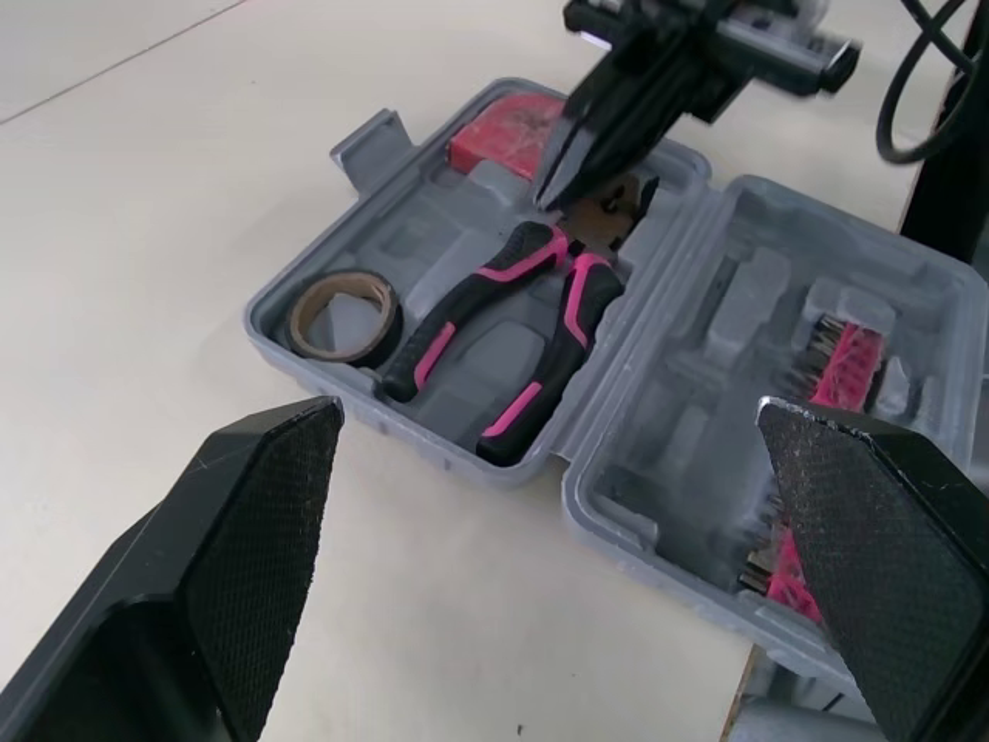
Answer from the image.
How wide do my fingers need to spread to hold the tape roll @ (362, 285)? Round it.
I'd estimate 4 cm.
